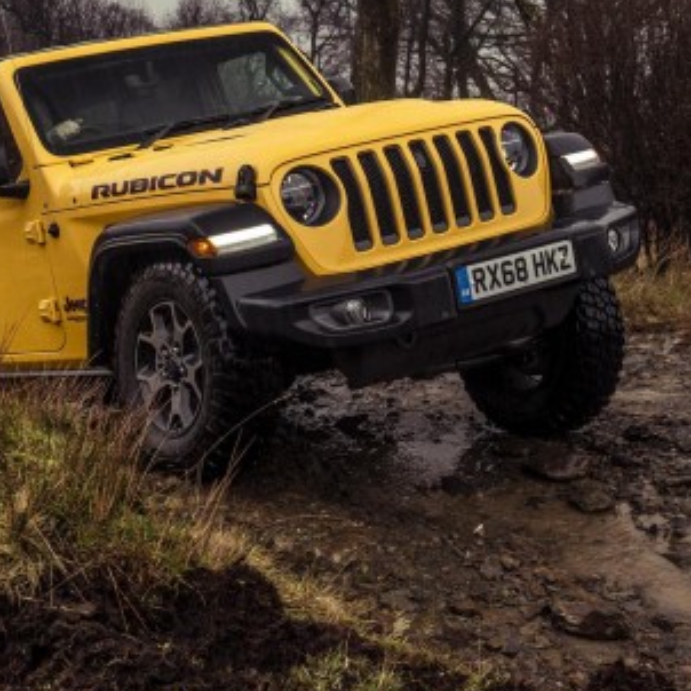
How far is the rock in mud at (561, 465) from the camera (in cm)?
560.9
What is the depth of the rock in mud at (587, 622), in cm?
405.1
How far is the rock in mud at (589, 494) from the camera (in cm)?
520.7
